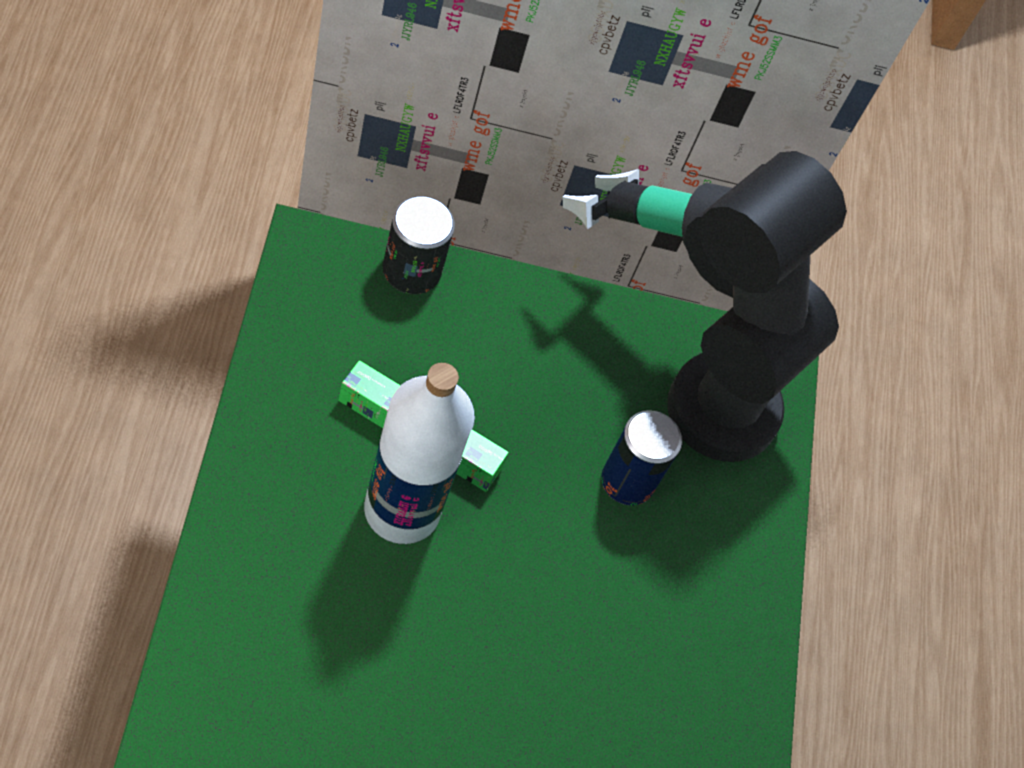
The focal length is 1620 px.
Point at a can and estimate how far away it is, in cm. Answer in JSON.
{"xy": [418, 245], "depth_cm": 189.3}
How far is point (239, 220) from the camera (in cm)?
273.4
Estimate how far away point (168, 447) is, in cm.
250.8
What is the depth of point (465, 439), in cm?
163.9
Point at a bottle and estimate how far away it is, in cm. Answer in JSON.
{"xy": [418, 455], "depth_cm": 163.4}
